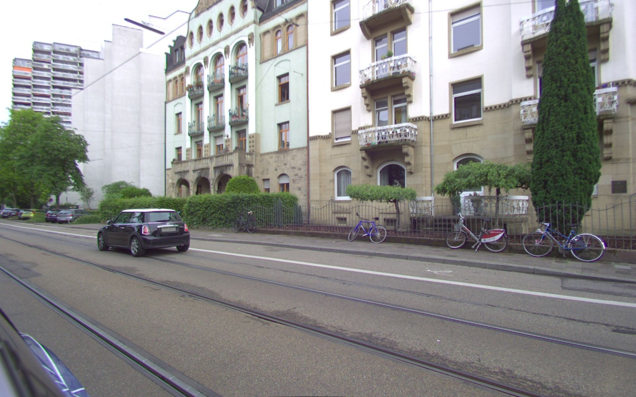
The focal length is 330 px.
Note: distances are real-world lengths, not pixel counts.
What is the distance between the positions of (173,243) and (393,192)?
8.64 metres

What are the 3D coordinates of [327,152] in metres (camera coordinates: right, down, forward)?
(0.93, -2.81, 21.36)

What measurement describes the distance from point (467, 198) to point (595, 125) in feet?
15.9

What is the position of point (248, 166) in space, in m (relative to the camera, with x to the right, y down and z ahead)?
(-4.80, -2.24, 24.70)

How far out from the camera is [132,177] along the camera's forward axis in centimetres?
4524

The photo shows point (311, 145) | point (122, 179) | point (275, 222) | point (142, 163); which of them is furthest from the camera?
point (122, 179)

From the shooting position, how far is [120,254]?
10.1 m

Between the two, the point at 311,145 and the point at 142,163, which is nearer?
the point at 311,145

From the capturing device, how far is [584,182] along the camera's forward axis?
29.2 ft

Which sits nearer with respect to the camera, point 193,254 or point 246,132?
point 193,254

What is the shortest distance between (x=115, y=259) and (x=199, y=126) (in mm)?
24506

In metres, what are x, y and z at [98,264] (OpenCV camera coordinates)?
(-5.47, 1.67, 8.43)

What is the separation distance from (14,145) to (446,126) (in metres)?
58.2

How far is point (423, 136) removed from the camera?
1704cm

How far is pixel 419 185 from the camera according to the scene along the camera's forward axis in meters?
17.1

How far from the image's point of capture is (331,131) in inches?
837

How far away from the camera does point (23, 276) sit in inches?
278

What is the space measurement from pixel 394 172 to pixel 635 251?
15589 millimetres

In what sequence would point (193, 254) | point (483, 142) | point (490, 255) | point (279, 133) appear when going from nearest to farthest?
1. point (490, 255)
2. point (193, 254)
3. point (483, 142)
4. point (279, 133)

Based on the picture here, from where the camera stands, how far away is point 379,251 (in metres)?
9.86

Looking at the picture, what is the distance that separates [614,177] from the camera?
12.4 meters

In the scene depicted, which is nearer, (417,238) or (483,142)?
(417,238)

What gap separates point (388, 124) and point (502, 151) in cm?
538
